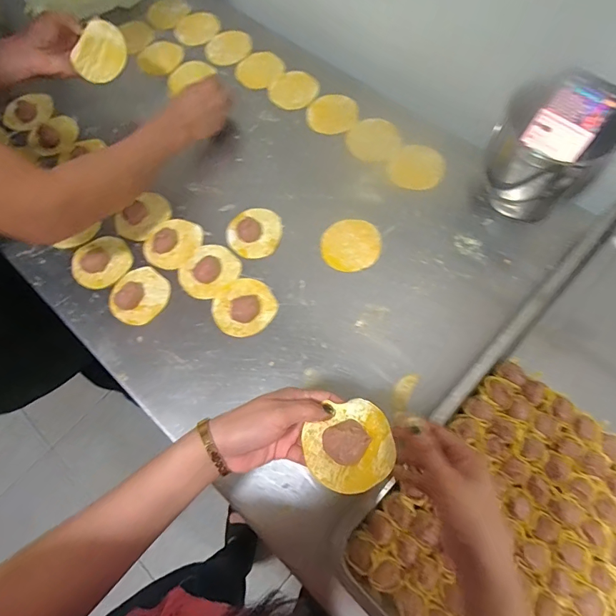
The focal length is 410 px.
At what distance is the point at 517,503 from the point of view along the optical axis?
1.410 feet

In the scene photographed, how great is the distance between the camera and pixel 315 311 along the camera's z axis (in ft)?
1.81

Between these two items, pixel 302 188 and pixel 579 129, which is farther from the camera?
pixel 302 188

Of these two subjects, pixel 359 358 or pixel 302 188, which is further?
pixel 302 188

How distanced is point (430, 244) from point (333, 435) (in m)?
0.33

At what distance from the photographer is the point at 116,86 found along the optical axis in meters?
0.73

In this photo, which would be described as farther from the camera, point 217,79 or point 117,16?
point 117,16

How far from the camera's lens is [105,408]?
1.24 meters

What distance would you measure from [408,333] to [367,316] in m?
0.06

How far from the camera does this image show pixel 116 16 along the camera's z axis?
796mm

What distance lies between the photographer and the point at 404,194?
606mm

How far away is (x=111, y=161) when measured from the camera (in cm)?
47.9

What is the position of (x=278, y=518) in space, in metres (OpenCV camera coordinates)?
(-0.033, 0.234, 0.458)

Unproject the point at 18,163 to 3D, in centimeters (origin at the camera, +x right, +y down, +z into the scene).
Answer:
(-30.1, -15.0, 42.8)

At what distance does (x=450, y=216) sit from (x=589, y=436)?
324 millimetres

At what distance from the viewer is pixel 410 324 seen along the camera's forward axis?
21.37 inches

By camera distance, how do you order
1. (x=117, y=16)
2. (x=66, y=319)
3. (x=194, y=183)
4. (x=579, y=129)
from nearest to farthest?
(x=579, y=129)
(x=66, y=319)
(x=194, y=183)
(x=117, y=16)

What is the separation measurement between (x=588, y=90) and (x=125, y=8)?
82.4 centimetres

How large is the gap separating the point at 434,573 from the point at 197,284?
0.44 metres

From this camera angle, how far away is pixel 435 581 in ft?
1.33

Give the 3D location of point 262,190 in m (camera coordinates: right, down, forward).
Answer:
(-0.070, -0.182, 0.636)

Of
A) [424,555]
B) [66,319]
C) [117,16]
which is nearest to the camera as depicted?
[424,555]

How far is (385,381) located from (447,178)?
0.33m
